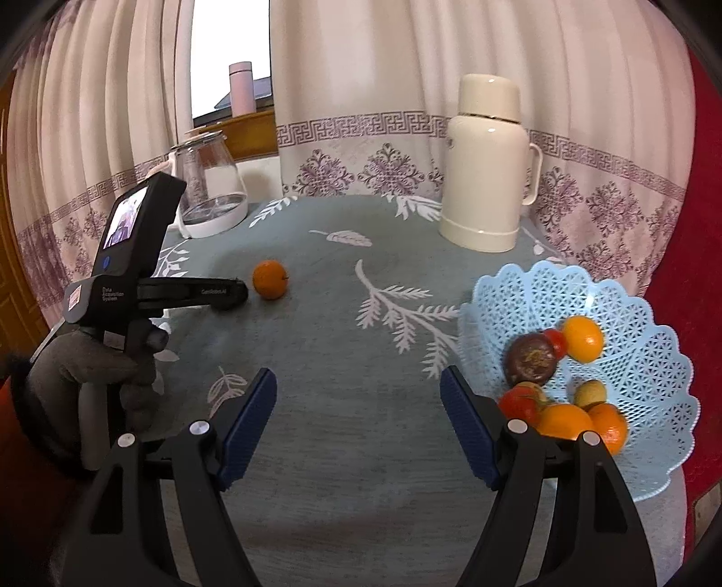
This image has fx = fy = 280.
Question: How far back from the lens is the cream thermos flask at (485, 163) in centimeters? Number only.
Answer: 29.5

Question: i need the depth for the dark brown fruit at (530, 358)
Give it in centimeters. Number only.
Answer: 16.5

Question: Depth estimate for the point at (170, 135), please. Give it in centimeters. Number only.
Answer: 52.1

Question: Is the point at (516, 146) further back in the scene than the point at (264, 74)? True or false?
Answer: false

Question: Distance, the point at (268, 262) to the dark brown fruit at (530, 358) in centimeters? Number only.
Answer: 25.3

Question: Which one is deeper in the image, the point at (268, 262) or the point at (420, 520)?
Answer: point at (268, 262)

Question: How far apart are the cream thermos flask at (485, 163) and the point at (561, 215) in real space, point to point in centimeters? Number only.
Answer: 46.0

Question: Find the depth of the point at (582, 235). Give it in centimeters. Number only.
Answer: 54.9

